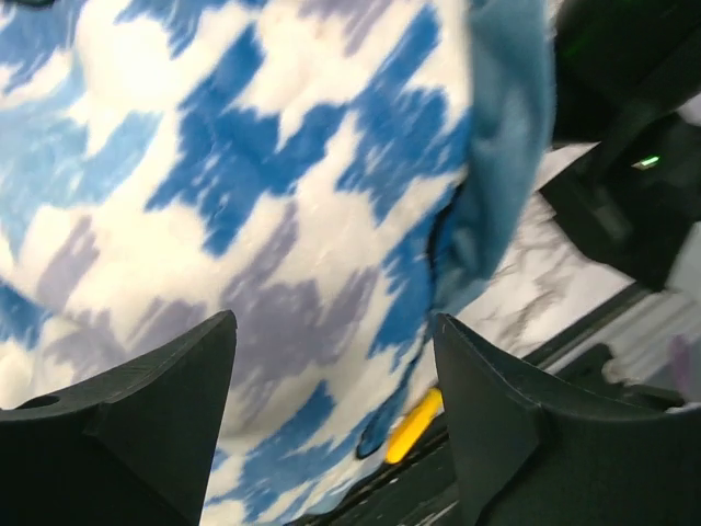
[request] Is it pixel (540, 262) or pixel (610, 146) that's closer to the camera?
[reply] Pixel (610, 146) is nearer.
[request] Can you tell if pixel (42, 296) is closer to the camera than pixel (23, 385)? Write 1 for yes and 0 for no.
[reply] 1
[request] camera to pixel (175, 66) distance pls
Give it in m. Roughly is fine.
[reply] I'd estimate 0.15 metres.
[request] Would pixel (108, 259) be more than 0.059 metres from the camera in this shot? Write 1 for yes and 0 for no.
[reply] 1
